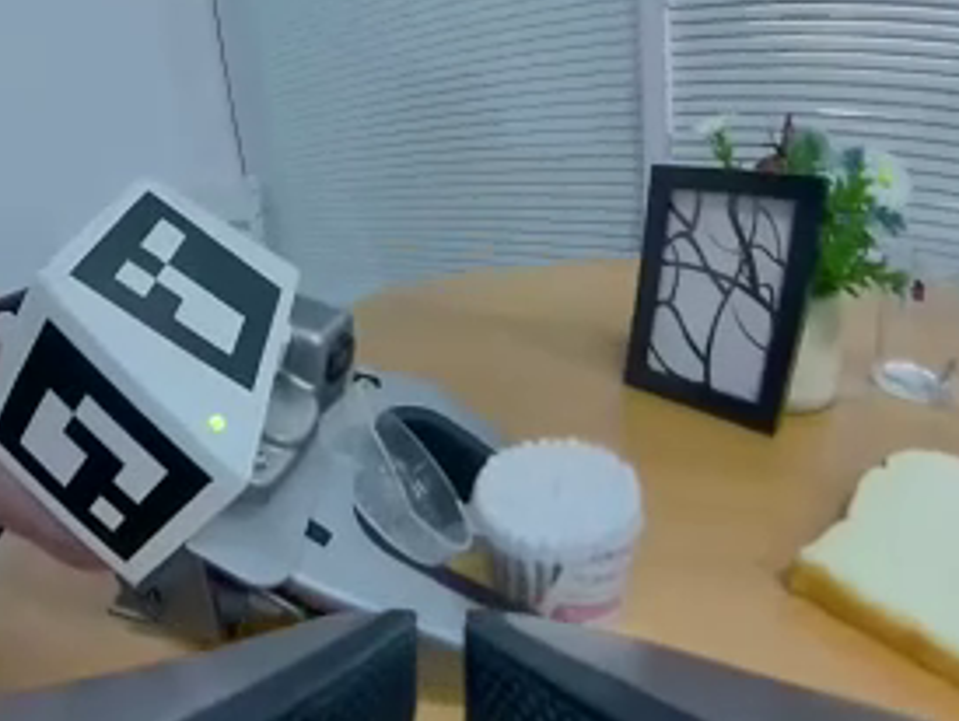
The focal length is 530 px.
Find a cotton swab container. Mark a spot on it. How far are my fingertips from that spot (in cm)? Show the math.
Where the fingertips would meet: at (407, 612), depth ≈ 10.7 cm
Cotton swab container: at (558, 505), depth ≈ 16.5 cm
Forward = object depth − fingertip depth = 16.5 − 10.7 = 5.8 cm
Right of the fingertips ≈ 4.5 cm
Down from the fingertips ≈ -0.7 cm
Distance = √(forward² + right² + down²) = √(5.8² + 4.5² + (-0.7)²) = 7.4 cm
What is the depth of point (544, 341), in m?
0.458
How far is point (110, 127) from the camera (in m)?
1.184
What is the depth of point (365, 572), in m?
0.145
